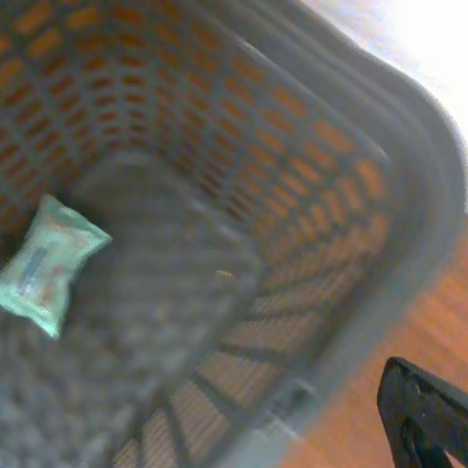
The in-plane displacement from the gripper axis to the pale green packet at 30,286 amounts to 5.3 in to the left and 5.8 in down.
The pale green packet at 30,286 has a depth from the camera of 15.7 in.
